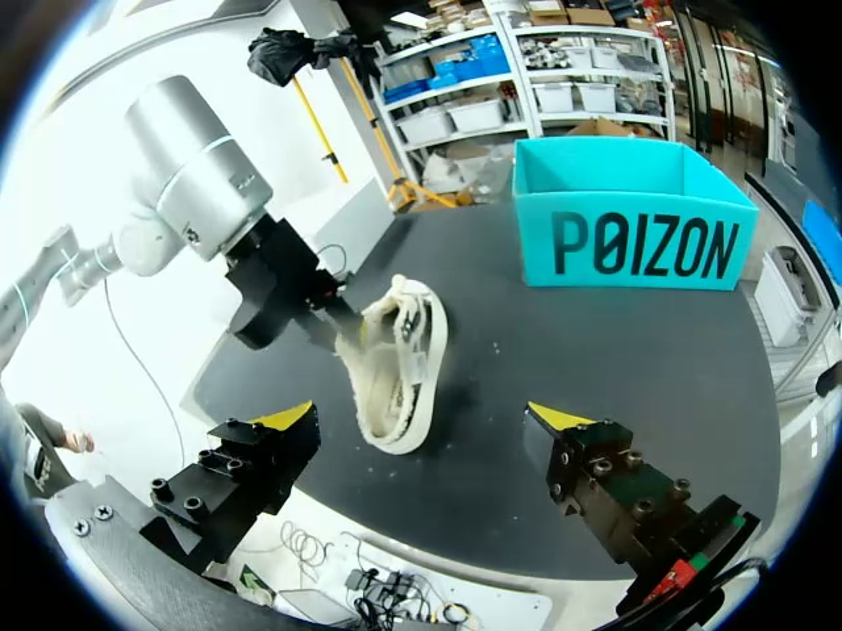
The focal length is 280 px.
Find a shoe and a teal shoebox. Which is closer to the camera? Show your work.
Shoe: pixel (392, 367), depth ~ 32.8 cm
Teal shoebox: pixel (615, 210), depth ~ 26.4 cm
Compare the depths: 26.4 < 32.8
Closer to the camera: teal shoebox
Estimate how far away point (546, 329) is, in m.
0.348
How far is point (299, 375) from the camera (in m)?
0.451
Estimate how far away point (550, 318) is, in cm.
35.6
